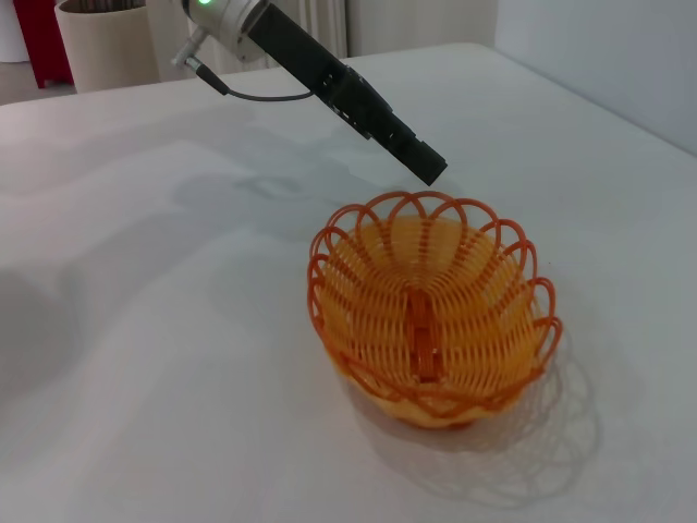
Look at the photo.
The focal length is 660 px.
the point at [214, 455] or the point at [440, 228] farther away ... The point at [440, 228]
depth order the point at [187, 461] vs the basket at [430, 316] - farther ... The basket at [430, 316]
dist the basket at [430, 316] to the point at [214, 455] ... 14 cm
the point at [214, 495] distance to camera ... 28 cm
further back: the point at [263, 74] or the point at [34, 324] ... The point at [263, 74]
